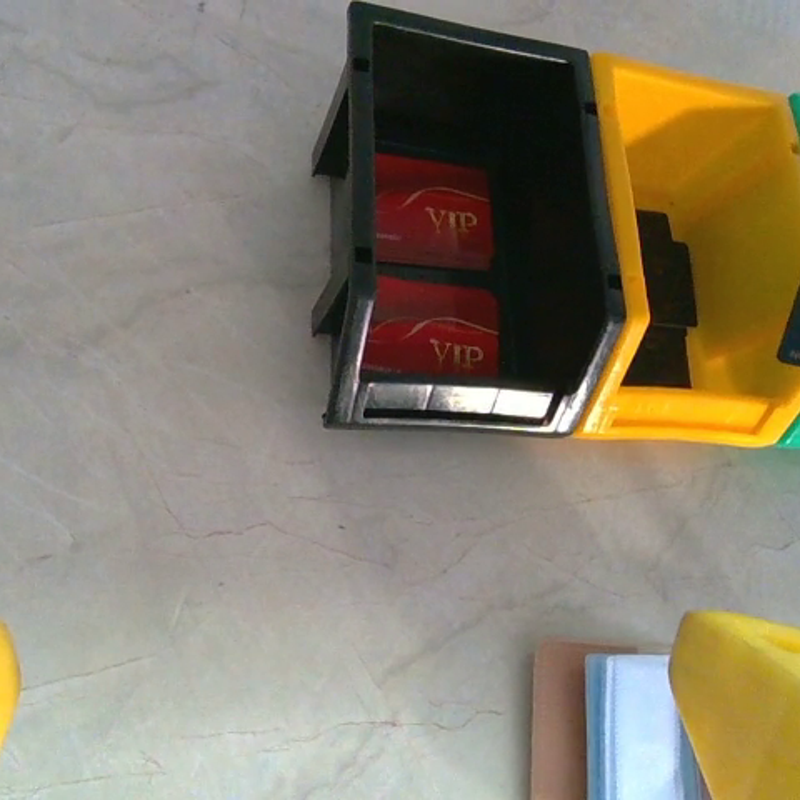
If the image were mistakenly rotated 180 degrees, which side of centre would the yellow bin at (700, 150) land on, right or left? left
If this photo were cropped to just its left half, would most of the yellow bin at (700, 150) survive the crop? no
